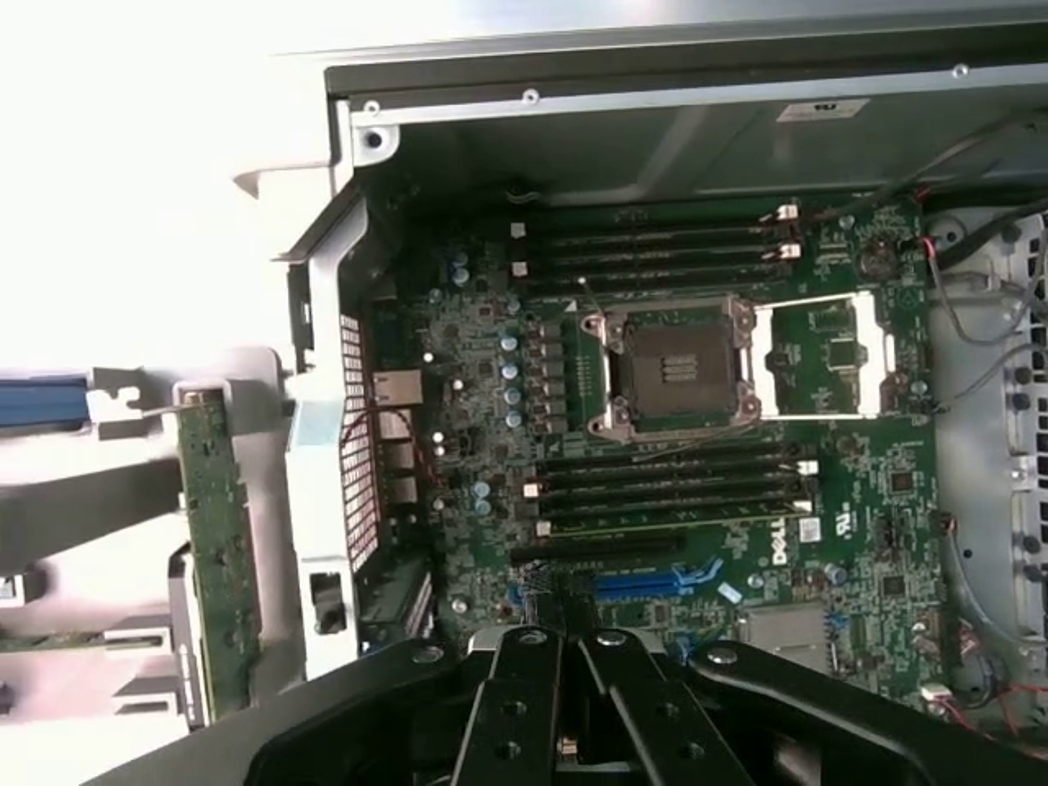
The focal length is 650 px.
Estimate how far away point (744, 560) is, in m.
0.360
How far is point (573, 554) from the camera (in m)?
0.354
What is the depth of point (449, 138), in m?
0.246
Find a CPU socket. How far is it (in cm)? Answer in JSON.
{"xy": [675, 359], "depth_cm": 35.3}
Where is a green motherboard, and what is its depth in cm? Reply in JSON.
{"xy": [672, 400], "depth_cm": 35.4}
